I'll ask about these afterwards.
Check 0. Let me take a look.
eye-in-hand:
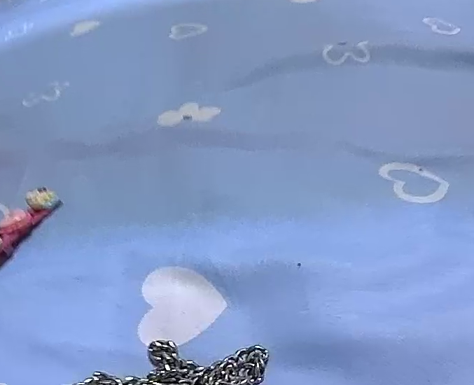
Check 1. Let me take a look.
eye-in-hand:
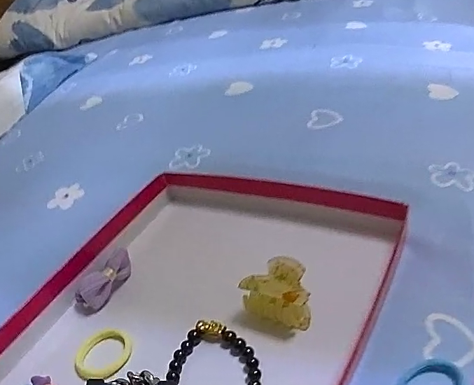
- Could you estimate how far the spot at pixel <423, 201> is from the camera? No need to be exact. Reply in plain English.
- The depth of the spot at pixel <423, 201> is 303 mm.
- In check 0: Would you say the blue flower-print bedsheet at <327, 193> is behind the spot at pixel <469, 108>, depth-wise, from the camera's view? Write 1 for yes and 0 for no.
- 0
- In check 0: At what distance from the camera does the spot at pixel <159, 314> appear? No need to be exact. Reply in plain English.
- The distance between the lens and the spot at pixel <159, 314> is 167 mm.
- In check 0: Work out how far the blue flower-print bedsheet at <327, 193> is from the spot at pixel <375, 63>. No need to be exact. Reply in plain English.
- Taking depth into account, the blue flower-print bedsheet at <327, 193> and the spot at pixel <375, 63> are 150 mm apart.
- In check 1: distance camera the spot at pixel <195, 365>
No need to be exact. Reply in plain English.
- Relative to the camera, the spot at pixel <195, 365> sits at a depth of 229 mm.
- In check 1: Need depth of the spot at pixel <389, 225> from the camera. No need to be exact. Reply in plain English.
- In camera coordinates, the spot at pixel <389, 225> has a depth of 280 mm.
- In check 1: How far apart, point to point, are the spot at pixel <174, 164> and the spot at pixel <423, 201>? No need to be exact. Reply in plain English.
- The segment joining the spot at pixel <174, 164> and the spot at pixel <423, 201> has a length of 237 mm.
